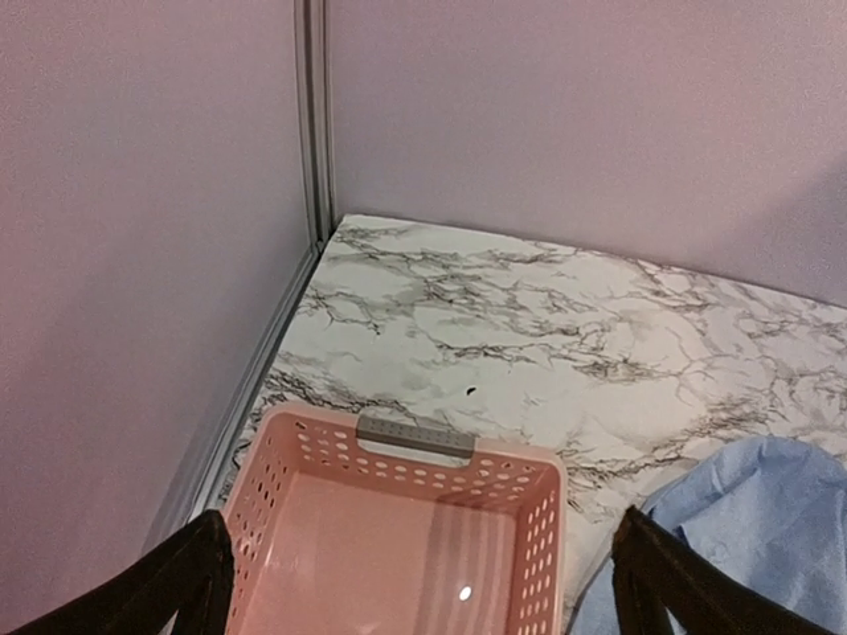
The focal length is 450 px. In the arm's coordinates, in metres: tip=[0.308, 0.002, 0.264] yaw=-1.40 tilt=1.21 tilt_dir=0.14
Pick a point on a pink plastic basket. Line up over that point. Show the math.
Pink plastic basket: at (357, 541)
Where the gripper would land: (396, 626)
Offset right in the image ≈ -0.031 m
Offset up in the image ≈ 0.066 m
Image right, in the arm's axes = (cos(yaw), sin(yaw)) = (cos(-1.40), sin(-1.40)) = (0.170, -0.985)
Image up, in the arm's axes = (-sin(yaw), cos(yaw)) = (0.985, 0.170)
Move = offset right × image right + offset up × image up = -0.031 × (0.170, -0.985) + 0.066 × (0.985, 0.170) = (0.060, 0.042) m
Target = tip + move = (0.308, 0.002) + (0.060, 0.042) = (0.368, 0.044) m
Length of the move = √(0.060² + 0.042²) = 0.073 m
Lined up to begin with (within 0.02 m)? 0.073 ≥ 0.02, so no
